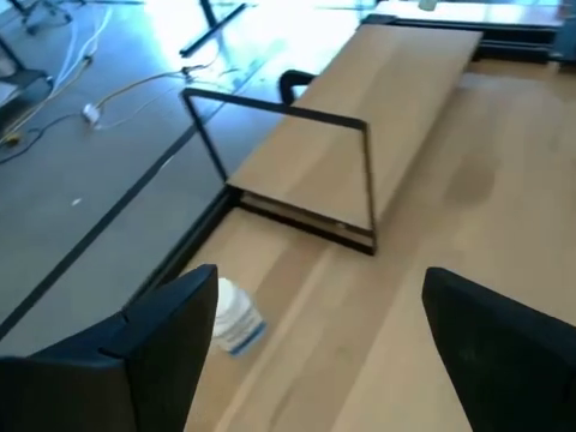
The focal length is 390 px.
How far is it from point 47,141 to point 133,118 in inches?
22.75

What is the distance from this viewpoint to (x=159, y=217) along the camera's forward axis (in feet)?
5.825

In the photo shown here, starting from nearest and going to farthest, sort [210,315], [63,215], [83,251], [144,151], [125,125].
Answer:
[210,315]
[83,251]
[63,215]
[144,151]
[125,125]

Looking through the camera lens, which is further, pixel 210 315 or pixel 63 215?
pixel 63 215

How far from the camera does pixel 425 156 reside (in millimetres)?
507

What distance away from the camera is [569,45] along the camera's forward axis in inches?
21.64

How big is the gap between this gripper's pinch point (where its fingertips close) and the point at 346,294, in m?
0.310

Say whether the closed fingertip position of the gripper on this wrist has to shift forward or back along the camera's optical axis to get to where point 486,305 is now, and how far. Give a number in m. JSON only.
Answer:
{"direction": "back", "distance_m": 0.031}

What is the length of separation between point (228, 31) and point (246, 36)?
0.187m

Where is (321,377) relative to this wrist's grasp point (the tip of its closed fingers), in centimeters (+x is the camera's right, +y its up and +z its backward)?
(2.1, -13.1, -25.2)

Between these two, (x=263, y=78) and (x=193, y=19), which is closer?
(x=263, y=78)

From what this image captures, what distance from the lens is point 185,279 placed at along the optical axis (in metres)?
0.094

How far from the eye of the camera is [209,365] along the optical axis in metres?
0.392

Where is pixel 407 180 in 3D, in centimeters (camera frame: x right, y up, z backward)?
(15.0, 4.4, -48.9)

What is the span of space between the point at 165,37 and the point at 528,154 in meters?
3.085

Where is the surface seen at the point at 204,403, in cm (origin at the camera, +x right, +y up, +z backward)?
(-8.0, -18.0, -36.9)

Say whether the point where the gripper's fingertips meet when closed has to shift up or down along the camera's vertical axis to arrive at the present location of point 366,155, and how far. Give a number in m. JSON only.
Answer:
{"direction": "up", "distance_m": 0.070}

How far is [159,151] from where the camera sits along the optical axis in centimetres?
209.2

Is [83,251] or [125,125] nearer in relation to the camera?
[83,251]

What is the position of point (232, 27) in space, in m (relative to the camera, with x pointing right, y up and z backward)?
(-0.414, 1.400, -2.875)

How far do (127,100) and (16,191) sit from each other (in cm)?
86.1

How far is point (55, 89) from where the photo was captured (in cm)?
281.7

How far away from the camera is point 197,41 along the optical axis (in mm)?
2774

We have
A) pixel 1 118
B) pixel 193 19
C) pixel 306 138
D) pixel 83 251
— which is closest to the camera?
pixel 306 138

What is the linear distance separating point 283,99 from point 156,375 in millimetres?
645

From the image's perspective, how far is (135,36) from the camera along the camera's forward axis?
3.115 m

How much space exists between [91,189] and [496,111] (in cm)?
197.9
